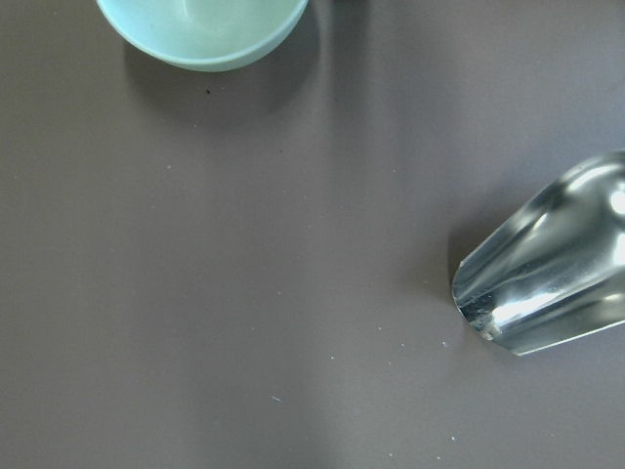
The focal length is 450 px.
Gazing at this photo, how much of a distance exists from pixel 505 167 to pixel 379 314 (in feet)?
0.422

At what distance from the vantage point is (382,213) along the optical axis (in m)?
0.304

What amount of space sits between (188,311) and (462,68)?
0.248 meters

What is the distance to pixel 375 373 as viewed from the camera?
303 mm

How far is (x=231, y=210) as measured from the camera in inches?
12.20

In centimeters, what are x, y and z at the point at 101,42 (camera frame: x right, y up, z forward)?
(-14.9, 13.4, 31.6)

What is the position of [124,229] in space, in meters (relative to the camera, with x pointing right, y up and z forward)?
(-0.131, 0.003, 0.313)

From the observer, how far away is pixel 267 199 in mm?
309

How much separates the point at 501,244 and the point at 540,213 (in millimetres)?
29

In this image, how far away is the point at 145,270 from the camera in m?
0.312

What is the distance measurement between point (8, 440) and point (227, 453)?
0.512 ft

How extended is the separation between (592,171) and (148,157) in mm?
283

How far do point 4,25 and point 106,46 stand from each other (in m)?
0.078

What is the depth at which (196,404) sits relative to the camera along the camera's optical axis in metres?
0.309

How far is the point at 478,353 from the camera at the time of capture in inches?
11.82

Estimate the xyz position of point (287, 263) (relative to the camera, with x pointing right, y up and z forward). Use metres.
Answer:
(-0.018, -0.021, 0.307)

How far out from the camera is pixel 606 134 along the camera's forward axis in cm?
29.7

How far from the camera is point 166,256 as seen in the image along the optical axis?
1.023 ft
